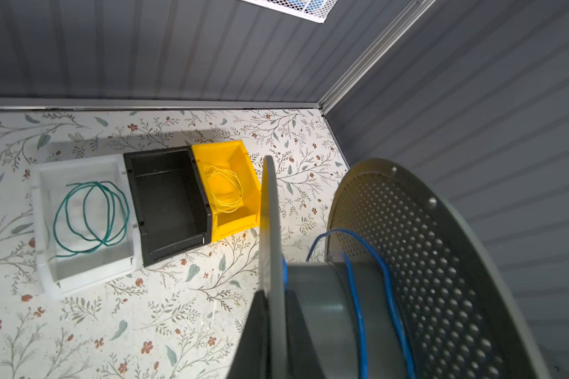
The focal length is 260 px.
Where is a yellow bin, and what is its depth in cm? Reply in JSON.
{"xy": [225, 155], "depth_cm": 59.6}
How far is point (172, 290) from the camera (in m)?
0.457
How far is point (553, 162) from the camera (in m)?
0.518
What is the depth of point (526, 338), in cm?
6.4
